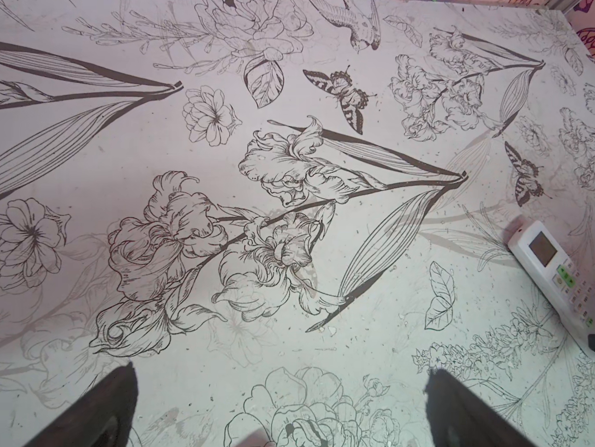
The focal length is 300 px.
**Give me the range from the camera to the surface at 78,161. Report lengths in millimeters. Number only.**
233

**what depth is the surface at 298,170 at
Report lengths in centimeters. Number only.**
30.0

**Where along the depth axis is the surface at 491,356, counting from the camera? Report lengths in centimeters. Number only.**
30.4

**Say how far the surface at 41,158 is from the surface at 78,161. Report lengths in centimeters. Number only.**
2.6

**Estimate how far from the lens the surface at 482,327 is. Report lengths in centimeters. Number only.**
31.2

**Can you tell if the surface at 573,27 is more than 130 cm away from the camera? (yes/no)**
no

